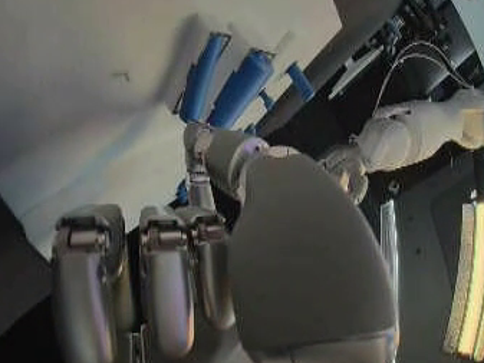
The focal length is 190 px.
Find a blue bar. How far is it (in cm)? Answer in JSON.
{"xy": [193, 108], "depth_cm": 11.7}
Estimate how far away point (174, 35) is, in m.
0.086
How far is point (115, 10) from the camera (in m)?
0.053
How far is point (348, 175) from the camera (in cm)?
35.8
